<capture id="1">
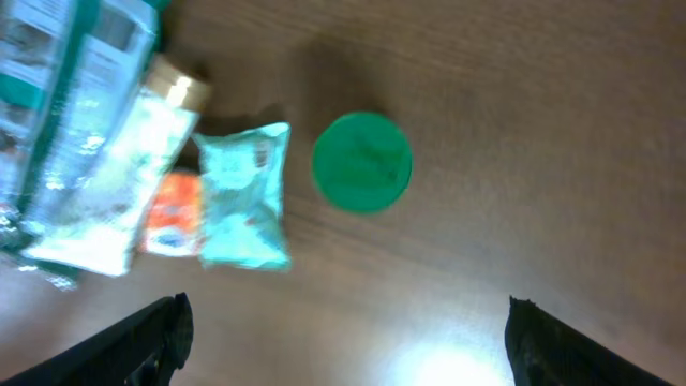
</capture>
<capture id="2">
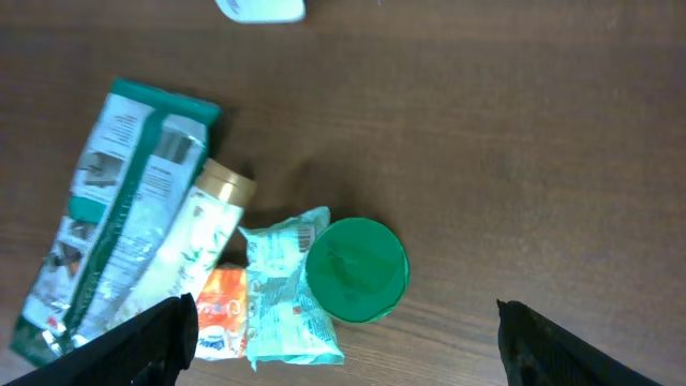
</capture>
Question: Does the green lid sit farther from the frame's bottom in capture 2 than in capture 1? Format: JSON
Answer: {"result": "no"}

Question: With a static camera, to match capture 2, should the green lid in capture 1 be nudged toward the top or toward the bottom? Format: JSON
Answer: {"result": "toward the bottom"}

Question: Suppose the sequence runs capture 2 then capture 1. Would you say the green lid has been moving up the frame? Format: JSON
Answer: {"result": "yes"}

